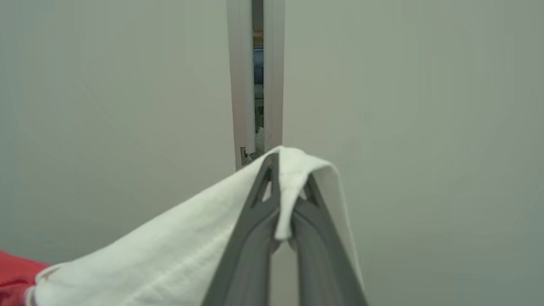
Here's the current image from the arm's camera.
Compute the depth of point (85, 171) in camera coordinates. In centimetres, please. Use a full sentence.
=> The range from the camera to point (85, 171) is 58.6 cm.
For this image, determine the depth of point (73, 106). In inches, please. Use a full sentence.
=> From the viewpoint of this photo, point (73, 106) is 21.0 in away.
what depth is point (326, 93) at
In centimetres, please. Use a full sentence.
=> From the viewpoint of this photo, point (326, 93) is 48.8 cm away.
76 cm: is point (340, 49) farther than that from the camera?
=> No
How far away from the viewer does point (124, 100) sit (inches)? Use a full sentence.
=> Relative to the camera, point (124, 100) sits at a depth of 20.5 in.
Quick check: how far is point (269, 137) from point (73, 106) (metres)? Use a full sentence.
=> The estimated distance from point (73, 106) to point (269, 137) is 0.356 m.
